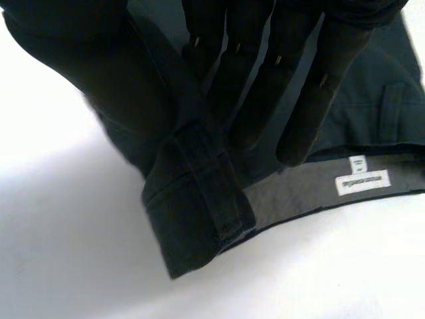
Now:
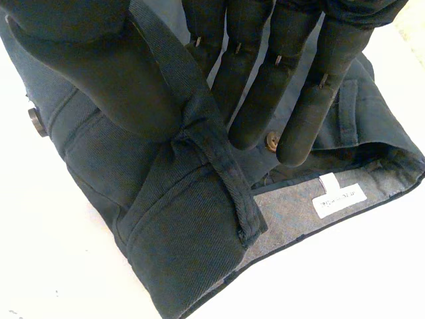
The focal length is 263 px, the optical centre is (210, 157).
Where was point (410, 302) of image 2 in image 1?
out of view
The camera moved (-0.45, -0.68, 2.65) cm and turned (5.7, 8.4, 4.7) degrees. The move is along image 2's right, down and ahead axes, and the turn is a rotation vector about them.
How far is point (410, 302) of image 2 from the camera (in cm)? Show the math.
Match in image 1: out of view, so can't triangulate
Estimated depth ≈ 33.4 cm
